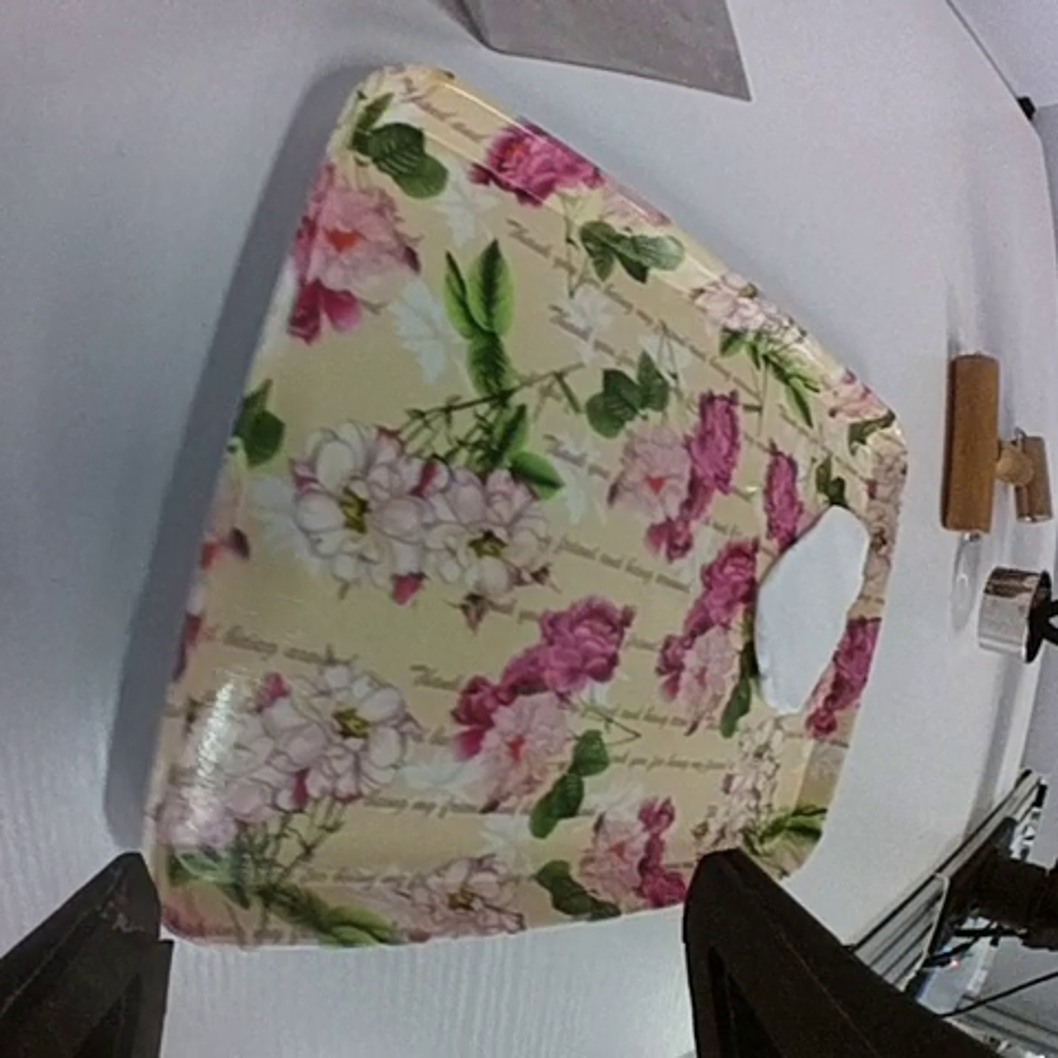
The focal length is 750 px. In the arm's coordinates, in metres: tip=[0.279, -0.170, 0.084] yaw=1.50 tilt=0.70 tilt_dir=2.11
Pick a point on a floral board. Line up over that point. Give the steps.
Floral board: at (534, 441)
Where the gripper would land: (233, 727)
Error right in the image: about 0.084 m
Error up in the image: about 0.065 m
Image right, in the arm's axes = (cos(yaw), sin(yaw)) = (cos(1.50), sin(1.50)) = (0.071, 0.997)
Image up, in the arm's axes = (-sin(yaw), cos(yaw)) = (-0.997, 0.071)
Move = error right * image right + error up * image up = 0.084 * (0.071, 0.997) + 0.065 * (-0.997, 0.071) = (-0.059, 0.088) m
Goal = tip + move = (0.279, -0.170) + (-0.059, 0.088) = (0.220, -0.082) m
Length of the move = sqrt((-0.059)^2 + 0.088^2) = 0.106 m
Lined up before the move (within 0.02 m)? 0.106 >= 0.02, so no
